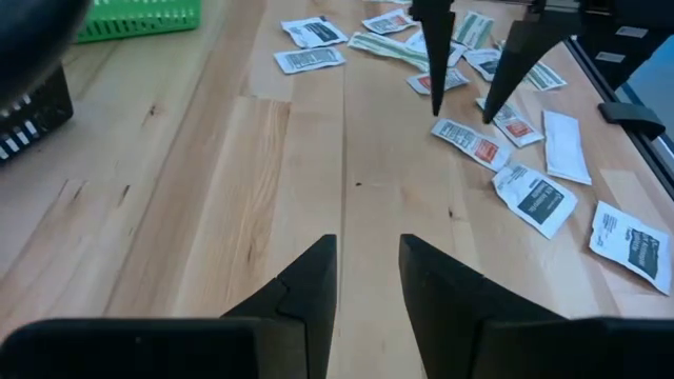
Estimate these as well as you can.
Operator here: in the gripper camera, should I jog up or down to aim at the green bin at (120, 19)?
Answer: To be aimed dead at the green bin, I should move in my camera view up.
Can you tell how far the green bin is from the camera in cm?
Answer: The depth of the green bin is 28.9 centimetres.
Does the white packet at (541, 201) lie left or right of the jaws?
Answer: To center on the white packet at (541, 201), the arm must translate right.
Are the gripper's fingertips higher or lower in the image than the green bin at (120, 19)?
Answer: In the image, the gripper's fingertips appear lower than the green bin at (120, 19).
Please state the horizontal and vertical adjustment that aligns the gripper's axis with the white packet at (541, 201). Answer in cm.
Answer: The in-plane displacement from the gripper axis to the white packet at (541, 201) amounts to 14.2 centimetres to the right and 3.8 centimetres down.
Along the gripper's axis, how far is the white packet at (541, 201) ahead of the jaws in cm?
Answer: The gripper's remaining advance to be level with the white packet at (541, 201) is 14.1 centimetres.
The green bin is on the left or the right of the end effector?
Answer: To grasp the green bin, the jaws have to slide left.
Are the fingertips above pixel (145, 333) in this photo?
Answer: Yes.
